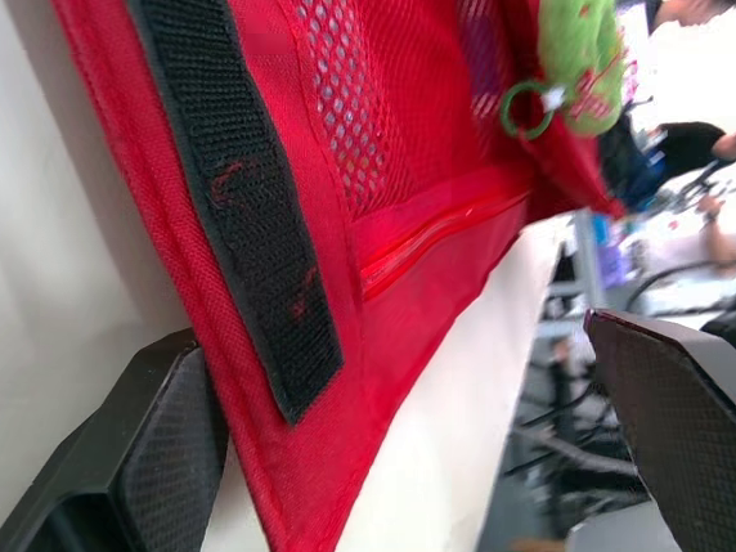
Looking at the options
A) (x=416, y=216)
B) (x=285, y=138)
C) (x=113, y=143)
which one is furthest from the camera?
(x=416, y=216)

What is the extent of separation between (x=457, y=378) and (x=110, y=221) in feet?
0.537

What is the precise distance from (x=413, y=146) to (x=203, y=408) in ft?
0.370

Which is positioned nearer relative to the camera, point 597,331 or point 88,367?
point 88,367

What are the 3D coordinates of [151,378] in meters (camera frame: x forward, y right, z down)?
(0.071, -0.031, 0.015)

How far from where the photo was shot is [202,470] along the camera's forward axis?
0.075m

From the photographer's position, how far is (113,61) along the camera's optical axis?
69 millimetres

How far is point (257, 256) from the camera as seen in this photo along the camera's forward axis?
8.5 cm

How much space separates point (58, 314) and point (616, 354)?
94 mm

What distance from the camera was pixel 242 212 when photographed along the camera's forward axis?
8.3 centimetres

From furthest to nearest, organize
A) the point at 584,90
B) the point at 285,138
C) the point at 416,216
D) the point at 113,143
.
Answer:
the point at 584,90
the point at 416,216
the point at 285,138
the point at 113,143

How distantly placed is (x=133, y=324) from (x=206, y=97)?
3.8cm

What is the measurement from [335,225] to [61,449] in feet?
0.214

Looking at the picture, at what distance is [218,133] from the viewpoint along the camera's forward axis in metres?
0.081

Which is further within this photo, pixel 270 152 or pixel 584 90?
pixel 584 90

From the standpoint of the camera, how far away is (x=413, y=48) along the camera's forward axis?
16.8 cm

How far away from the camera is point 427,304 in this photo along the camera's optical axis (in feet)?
0.550

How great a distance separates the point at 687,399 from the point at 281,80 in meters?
0.090

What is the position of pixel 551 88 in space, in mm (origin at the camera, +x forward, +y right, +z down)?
(221, 81, -83)

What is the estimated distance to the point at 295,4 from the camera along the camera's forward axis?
4.42 inches

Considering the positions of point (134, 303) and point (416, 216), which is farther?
point (416, 216)

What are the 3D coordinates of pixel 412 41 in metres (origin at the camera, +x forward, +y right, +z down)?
(0.167, 0.015, -0.077)

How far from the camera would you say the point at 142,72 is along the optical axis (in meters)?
0.071
